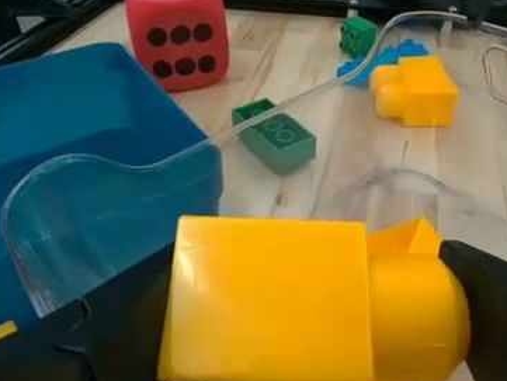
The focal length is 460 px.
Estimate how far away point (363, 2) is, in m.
0.511
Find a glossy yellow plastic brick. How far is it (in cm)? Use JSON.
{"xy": [312, 305], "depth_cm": 8.0}
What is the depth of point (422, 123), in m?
0.360
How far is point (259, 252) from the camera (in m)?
0.085
